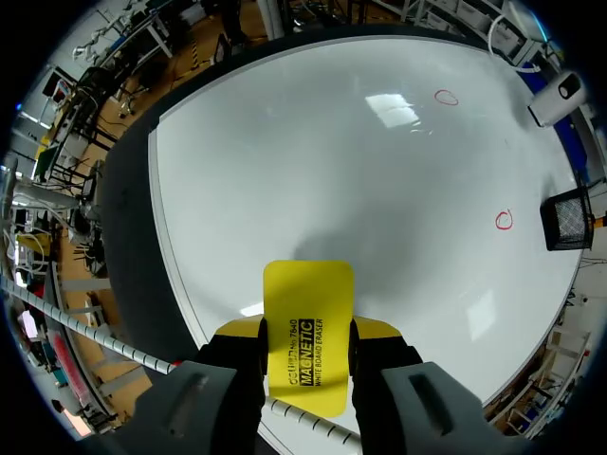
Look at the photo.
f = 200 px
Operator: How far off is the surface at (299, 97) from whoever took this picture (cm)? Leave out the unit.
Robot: 17.6
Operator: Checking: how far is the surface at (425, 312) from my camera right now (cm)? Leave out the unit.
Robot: 14.4
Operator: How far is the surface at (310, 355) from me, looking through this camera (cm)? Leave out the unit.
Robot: 8.9
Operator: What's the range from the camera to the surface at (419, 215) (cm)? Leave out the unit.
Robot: 15.4
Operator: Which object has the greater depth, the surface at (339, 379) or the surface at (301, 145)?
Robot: surface at (301, 145)
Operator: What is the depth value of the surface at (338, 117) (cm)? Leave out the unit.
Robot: 17.0
